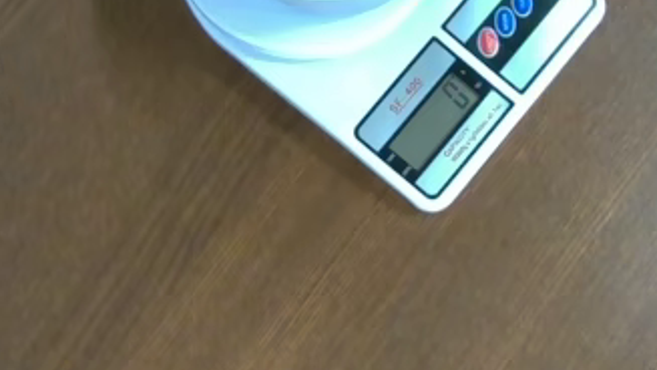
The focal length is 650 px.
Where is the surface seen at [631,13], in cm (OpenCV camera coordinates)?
(17.0, -9.6, 35.4)

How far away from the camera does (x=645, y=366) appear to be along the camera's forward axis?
1.049ft

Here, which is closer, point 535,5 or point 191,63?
point 535,5

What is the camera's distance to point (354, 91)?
1.119 ft

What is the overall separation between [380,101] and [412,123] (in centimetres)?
2.0

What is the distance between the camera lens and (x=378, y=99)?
340 mm

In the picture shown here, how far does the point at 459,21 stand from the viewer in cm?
34.3

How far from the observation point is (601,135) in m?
0.344

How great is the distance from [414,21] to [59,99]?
206mm

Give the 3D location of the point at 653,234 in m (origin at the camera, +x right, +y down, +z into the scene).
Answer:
(0.173, 0.026, 0.331)

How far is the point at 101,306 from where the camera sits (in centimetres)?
36.2

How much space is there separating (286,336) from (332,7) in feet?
0.555

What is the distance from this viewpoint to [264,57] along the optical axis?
1.141 feet

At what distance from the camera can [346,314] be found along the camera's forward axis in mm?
344

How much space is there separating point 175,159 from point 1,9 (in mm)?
143

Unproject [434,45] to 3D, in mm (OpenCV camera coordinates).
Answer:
(56, -73, 342)

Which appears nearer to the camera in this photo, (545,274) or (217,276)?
(545,274)

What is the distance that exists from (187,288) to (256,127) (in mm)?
95

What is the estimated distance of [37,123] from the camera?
386mm

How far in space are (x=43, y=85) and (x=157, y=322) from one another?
0.153m
